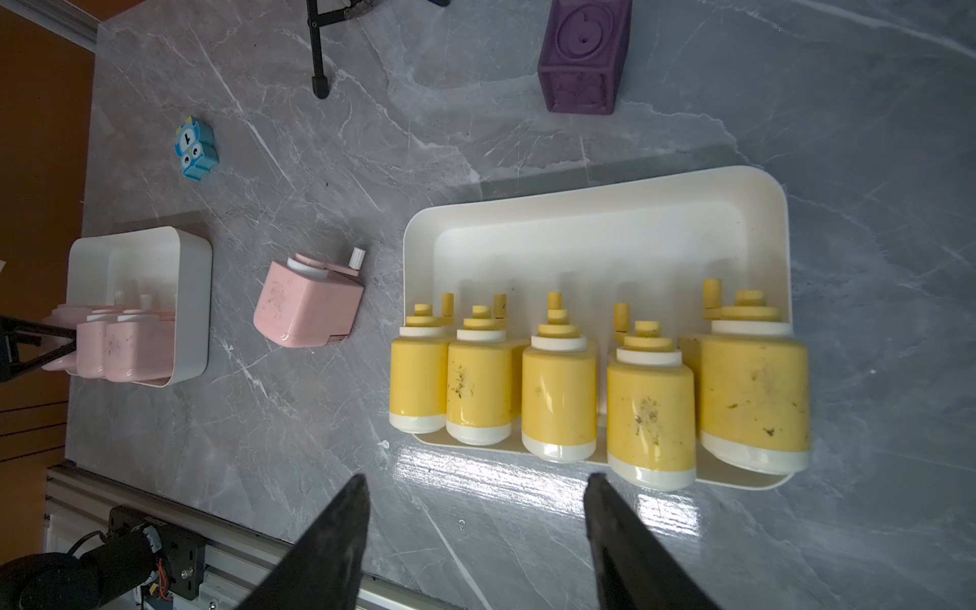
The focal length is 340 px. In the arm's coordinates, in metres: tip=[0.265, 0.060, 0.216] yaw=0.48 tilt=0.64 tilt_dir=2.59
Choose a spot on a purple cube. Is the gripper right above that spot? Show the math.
Purple cube: pixel (587, 32)
Spot straight below the gripper: (549, 404)
Gap right in the image: about 0.024 m
Gap up in the image: about 0.236 m
Image right, in the arm's axes = (cos(yaw), sin(yaw)) = (cos(0.48), sin(0.48)) = (0.887, 0.462)
Image up, in the arm's axes = (-sin(yaw), cos(yaw)) = (-0.462, 0.887)
Move = gap right * image right + gap up * image up = 0.024 * (0.887, 0.462) + 0.236 * (-0.462, 0.887) = (-0.088, 0.220) m
Goal = tip + move = (0.265, 0.060) + (-0.088, 0.220) = (0.177, 0.280) m
Distance to move = sqrt((-0.088)^2 + 0.220^2) = 0.237 m
Lined up (within 0.02 m)? 0.237 >= 0.02, so no
